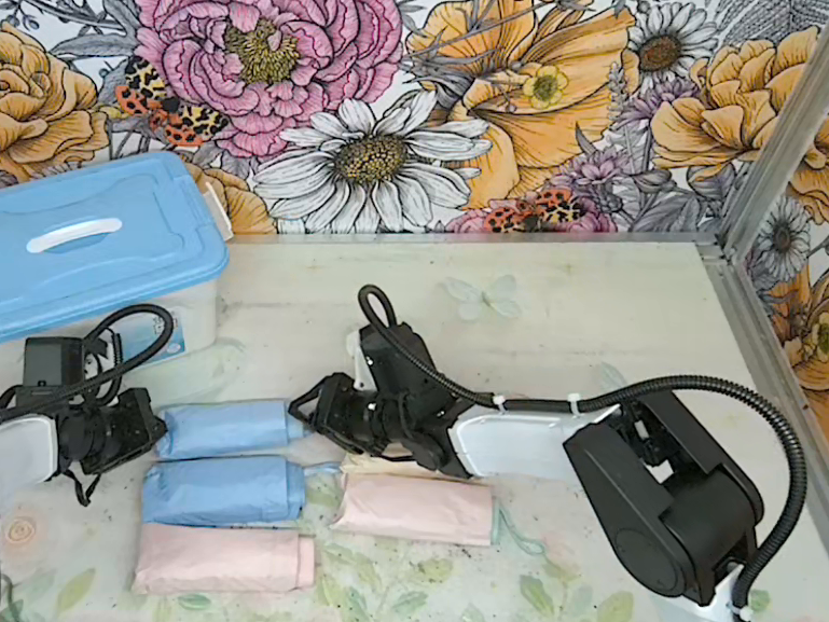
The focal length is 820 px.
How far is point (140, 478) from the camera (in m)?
0.96
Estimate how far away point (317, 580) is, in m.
0.90
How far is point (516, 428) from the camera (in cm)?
67.9
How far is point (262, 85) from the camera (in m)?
1.08
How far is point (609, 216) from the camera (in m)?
1.26
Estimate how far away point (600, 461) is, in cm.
56.4
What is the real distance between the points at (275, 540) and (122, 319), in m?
0.30
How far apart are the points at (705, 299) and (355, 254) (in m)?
0.51
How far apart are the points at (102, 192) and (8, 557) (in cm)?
45.8
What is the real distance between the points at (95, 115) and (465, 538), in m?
0.73
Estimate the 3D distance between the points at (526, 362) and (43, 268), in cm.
63.7
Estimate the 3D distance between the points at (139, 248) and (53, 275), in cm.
10.4
